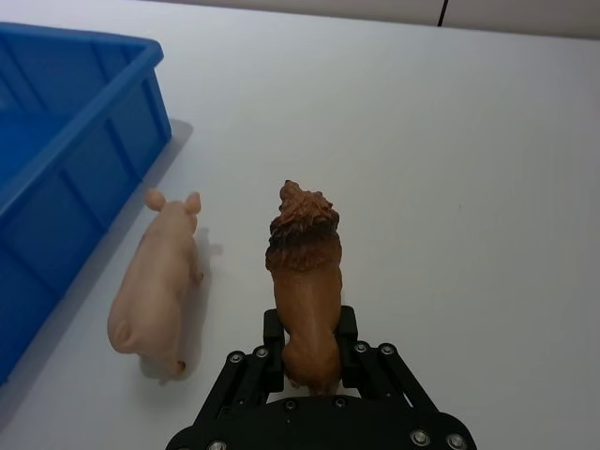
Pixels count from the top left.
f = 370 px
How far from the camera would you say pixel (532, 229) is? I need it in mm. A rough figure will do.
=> 240 millimetres
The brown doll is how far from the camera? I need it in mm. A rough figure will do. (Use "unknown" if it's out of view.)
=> 153 millimetres
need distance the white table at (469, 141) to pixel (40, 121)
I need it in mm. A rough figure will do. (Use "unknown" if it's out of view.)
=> 358 millimetres
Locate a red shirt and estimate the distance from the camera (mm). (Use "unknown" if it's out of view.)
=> unknown
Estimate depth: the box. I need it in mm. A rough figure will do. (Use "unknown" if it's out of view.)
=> 213 millimetres
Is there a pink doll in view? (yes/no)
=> yes
